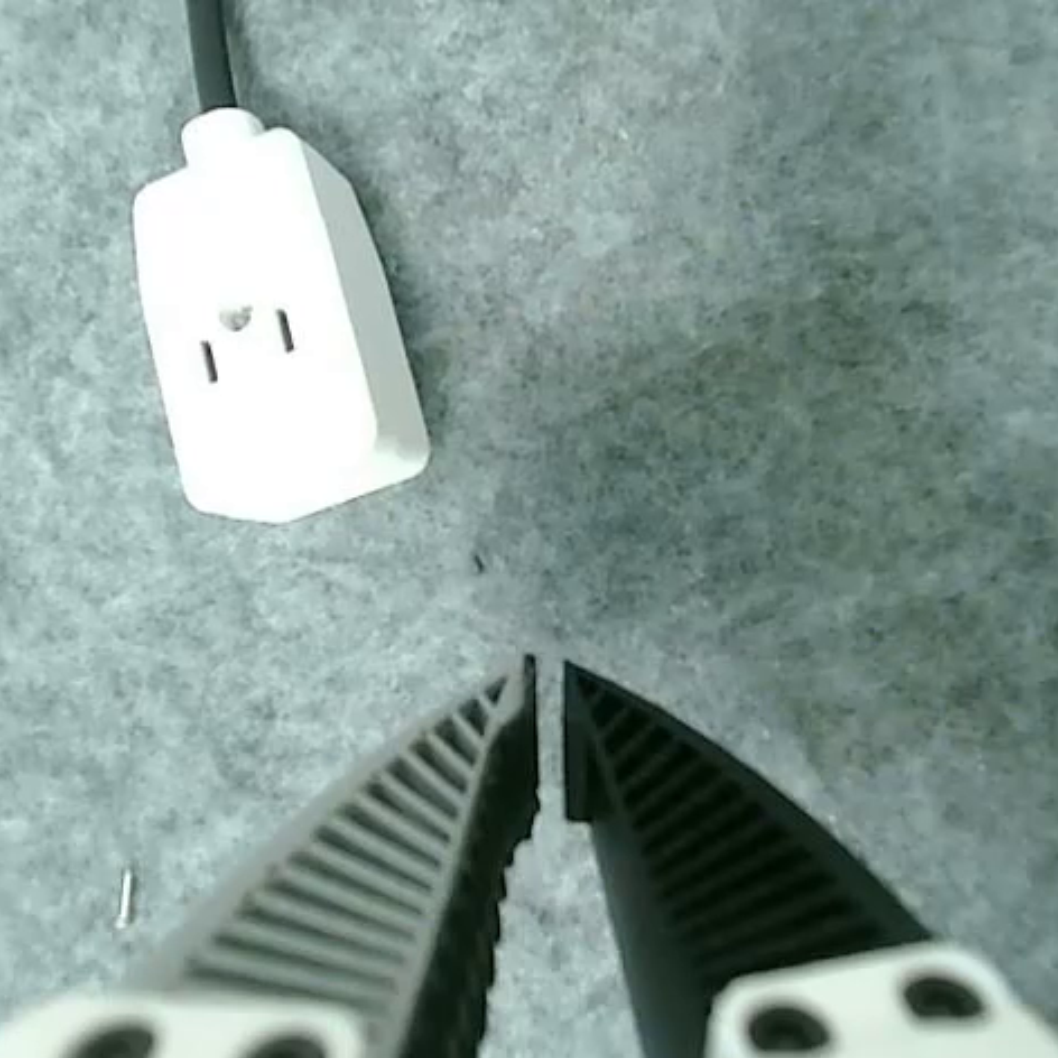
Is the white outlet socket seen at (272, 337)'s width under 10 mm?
no
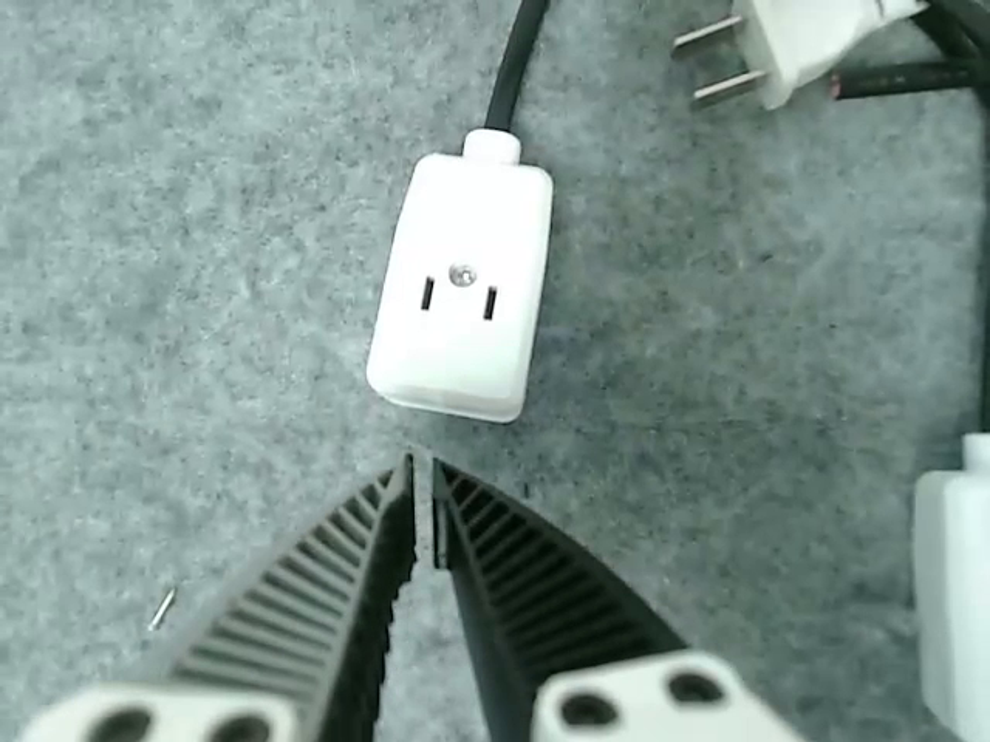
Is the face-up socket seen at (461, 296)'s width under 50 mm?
yes
